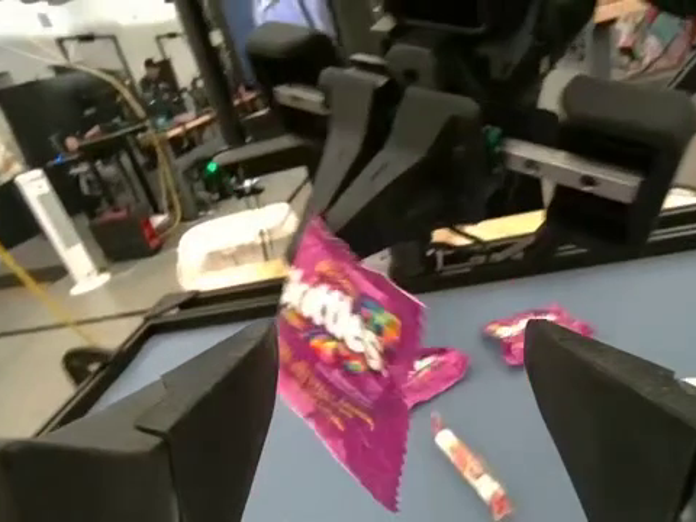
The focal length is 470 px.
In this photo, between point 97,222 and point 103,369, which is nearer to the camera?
point 103,369

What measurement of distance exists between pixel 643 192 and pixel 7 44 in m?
5.605

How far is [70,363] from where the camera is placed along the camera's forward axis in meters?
0.591

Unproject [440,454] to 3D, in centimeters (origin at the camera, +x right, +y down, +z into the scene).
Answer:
(6.7, 14.0, 33.5)

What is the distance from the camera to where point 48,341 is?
9.740ft

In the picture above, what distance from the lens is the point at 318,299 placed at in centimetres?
13.4

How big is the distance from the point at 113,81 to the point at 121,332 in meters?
2.465

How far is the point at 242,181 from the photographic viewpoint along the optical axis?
1055 mm

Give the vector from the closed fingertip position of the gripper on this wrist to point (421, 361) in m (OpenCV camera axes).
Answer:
(0.053, 0.072, 0.318)

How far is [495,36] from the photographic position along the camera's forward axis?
0.176 metres

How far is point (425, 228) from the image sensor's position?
0.187 metres

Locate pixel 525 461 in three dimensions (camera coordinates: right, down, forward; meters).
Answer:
(0.120, 0.135, 0.309)

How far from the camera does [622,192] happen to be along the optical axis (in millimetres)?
151

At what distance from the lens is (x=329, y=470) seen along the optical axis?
1.150ft

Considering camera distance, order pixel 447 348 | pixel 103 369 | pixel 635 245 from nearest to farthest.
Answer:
pixel 635 245 < pixel 447 348 < pixel 103 369

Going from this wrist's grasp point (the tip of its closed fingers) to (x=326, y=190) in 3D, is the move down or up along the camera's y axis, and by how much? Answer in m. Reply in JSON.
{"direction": "up", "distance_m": 0.045}

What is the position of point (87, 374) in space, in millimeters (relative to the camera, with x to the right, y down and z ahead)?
(-319, 140, 584)

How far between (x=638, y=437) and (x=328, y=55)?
197 millimetres

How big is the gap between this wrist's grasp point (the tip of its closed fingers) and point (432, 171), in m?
0.085

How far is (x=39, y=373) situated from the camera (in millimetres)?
2599

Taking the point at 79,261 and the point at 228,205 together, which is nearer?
the point at 79,261

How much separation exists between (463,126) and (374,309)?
7.3cm

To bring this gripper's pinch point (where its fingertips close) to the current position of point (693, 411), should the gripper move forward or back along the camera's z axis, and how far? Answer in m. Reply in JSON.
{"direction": "back", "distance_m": 0.047}

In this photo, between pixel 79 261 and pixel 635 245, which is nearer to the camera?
pixel 635 245

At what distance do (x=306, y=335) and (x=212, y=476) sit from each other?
6.2cm

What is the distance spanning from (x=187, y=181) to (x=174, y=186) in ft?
0.520

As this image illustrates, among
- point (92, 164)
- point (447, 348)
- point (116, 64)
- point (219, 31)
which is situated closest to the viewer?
point (447, 348)
